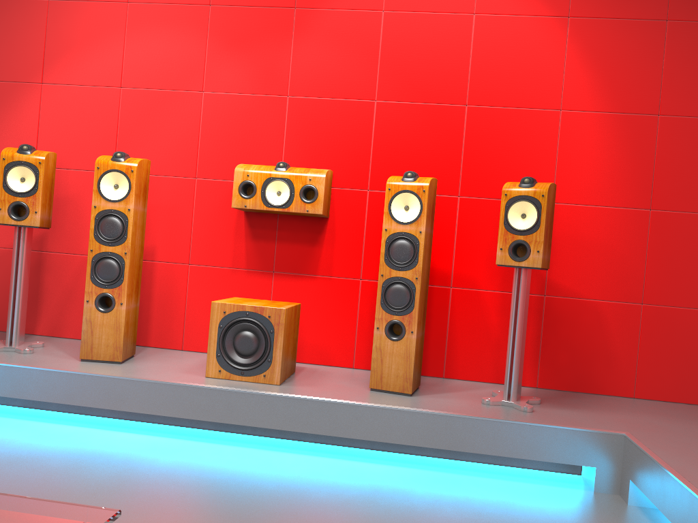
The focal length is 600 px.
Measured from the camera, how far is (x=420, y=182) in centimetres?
281

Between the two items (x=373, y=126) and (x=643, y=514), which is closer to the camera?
(x=643, y=514)

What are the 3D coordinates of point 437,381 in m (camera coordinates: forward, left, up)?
(3.21, -0.47, -0.64)

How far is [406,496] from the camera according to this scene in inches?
88.5

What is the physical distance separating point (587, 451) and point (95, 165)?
2.59 meters

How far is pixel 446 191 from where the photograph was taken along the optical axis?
3.31m

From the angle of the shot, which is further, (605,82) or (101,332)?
(605,82)

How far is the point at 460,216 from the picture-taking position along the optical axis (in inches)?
130

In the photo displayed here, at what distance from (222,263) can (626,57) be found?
8.08 feet

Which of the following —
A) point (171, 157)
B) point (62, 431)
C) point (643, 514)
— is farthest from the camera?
point (171, 157)

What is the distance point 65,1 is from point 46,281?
167 centimetres

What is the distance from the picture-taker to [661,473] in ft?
6.77

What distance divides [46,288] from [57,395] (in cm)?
108

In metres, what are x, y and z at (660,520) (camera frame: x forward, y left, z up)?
(2.22, -1.15, -0.95)

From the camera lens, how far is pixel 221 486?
2.20m

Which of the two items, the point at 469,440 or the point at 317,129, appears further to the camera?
the point at 317,129

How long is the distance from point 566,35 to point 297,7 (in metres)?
1.49

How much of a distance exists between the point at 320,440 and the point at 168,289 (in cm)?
134

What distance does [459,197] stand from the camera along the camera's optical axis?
332 centimetres

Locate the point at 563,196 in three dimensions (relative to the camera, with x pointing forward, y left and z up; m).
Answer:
(3.24, -1.15, 0.35)

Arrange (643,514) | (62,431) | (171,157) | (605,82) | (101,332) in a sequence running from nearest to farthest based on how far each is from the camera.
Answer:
(643,514), (62,431), (101,332), (605,82), (171,157)

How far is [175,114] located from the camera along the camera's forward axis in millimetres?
3502

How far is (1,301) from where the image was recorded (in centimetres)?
363
